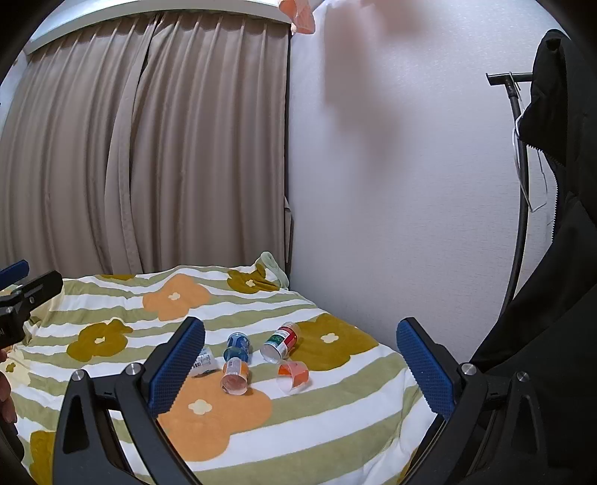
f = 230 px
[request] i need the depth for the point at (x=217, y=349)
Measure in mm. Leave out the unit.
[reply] 527
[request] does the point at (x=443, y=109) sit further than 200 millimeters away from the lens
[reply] Yep
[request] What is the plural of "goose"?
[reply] The plural of "goose" is "geese".
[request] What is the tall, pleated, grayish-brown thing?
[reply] It is a closed curtain.
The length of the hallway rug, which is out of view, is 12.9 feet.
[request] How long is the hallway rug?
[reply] The hallway rug is 12.9 feet long.
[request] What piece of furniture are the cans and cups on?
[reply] Bed
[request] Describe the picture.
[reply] A gripper with two blue-padded fingers faces a bed with a striped, flowered cover, where several small cans and cups lie near a curtain and a pale wall.
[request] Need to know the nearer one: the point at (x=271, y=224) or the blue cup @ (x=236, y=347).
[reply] blue cup @ (x=236, y=347)
